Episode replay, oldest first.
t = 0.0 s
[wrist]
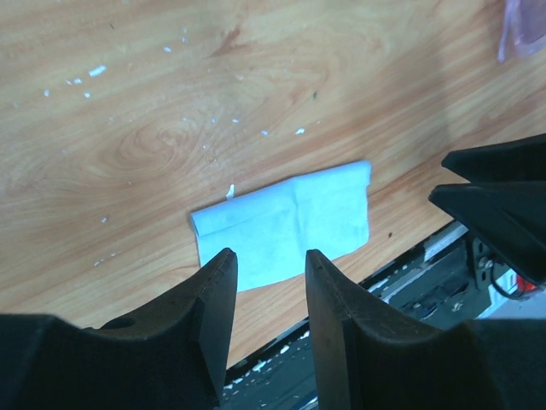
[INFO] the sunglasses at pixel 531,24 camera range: 31 cm
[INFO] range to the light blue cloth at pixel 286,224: 26 cm
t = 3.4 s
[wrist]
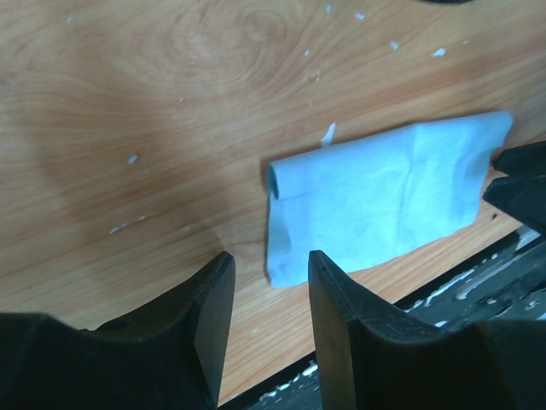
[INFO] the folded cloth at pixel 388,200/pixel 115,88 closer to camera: pixel 115,88
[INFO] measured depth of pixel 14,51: 9 cm
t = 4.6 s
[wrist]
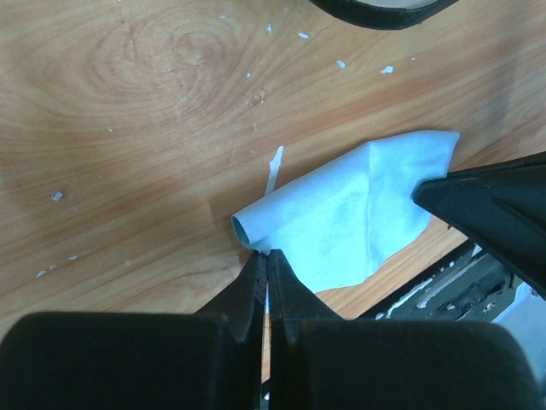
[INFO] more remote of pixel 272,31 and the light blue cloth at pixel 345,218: the light blue cloth at pixel 345,218
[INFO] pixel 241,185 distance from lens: 14 cm
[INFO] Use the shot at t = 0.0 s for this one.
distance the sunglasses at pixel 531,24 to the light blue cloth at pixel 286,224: 27 cm
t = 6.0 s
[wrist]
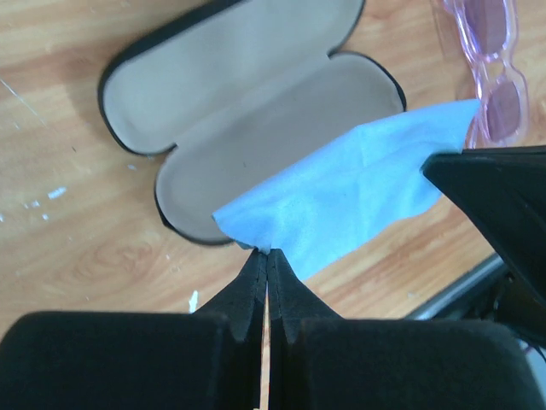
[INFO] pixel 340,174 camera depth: 16 cm
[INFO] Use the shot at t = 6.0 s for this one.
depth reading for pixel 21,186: 17 cm
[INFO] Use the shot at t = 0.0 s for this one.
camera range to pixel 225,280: 12 cm
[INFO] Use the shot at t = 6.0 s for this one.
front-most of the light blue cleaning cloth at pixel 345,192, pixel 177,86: the light blue cleaning cloth at pixel 345,192
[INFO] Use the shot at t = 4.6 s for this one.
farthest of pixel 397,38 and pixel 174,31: pixel 397,38
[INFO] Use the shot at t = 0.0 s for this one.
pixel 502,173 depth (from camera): 25 cm
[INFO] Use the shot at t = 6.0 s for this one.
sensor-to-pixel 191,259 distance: 22 cm
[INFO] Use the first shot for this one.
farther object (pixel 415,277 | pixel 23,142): pixel 415,277
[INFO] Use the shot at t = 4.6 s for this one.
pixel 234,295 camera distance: 9 cm
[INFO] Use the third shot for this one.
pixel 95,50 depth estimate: 10 cm
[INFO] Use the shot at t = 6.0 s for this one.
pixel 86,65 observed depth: 18 cm
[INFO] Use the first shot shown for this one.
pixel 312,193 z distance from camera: 26 cm
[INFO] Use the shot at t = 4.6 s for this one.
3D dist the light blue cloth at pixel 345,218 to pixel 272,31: 8 cm
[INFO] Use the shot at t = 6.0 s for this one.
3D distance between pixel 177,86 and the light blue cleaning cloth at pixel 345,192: 11 cm
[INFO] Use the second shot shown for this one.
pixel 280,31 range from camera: 12 cm
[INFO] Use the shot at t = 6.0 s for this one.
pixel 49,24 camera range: 17 cm
